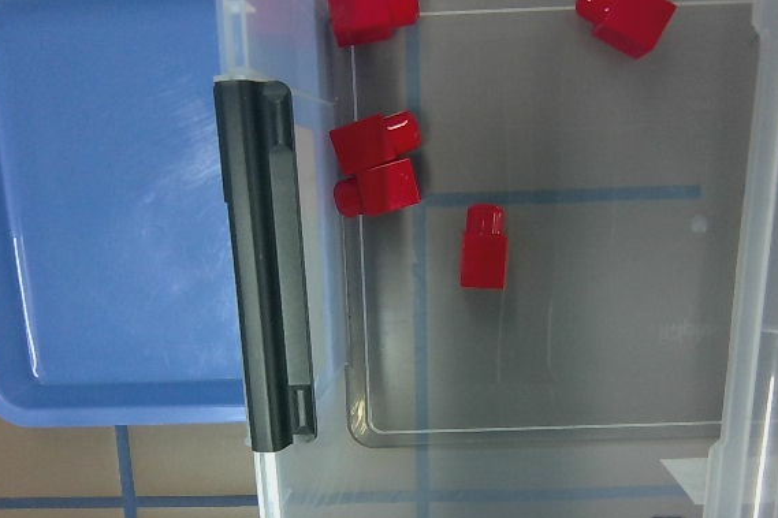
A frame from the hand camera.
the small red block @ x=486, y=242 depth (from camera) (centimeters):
43.6
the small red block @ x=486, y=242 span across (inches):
1.2
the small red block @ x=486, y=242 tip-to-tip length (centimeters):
5.7
